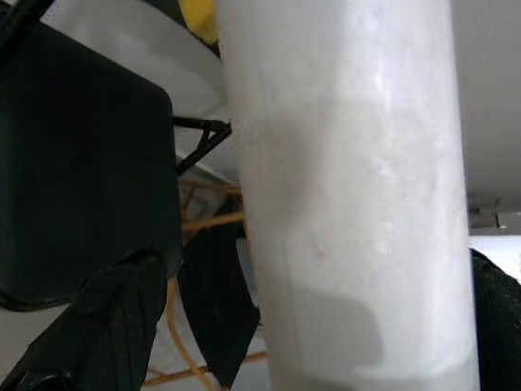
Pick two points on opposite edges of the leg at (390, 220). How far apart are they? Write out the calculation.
Real span ≈ 4.0 cm
Edge pixels: (250, 232), (467, 214)
Span in the image = √((467 − 250)² + (232 − 214)²) = 218 px
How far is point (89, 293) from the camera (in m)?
0.08
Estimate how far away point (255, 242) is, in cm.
7.3
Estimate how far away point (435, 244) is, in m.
0.06
